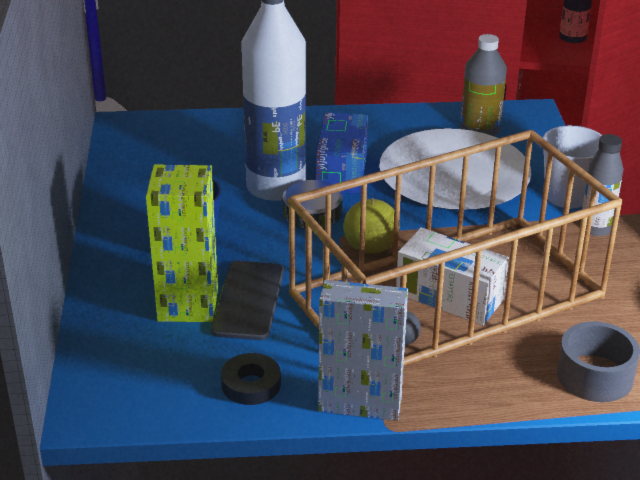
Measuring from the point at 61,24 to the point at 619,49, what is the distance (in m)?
1.172

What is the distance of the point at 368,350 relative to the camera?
4.415 feet

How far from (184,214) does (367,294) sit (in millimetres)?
263

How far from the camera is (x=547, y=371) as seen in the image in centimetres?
147.2

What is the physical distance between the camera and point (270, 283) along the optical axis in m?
1.597

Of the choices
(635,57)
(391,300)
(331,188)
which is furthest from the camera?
(635,57)

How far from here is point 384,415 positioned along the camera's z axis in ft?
4.589

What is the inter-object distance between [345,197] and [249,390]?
45.2 centimetres

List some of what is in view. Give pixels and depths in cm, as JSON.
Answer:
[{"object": "phone", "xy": [248, 300], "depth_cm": 156.8}]

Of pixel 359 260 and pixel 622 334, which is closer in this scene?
pixel 622 334

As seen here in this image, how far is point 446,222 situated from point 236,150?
0.365m

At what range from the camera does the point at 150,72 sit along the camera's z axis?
4.088 meters

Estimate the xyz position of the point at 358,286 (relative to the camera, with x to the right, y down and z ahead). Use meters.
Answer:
(0.042, 0.051, 1.334)

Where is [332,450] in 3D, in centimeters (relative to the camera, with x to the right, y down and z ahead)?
(1.4, 24.2, 139.5)

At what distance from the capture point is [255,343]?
151.1 cm

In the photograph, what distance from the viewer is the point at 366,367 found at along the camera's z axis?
1361 mm

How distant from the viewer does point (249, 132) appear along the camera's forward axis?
172.5 centimetres

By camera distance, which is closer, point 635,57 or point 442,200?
point 442,200
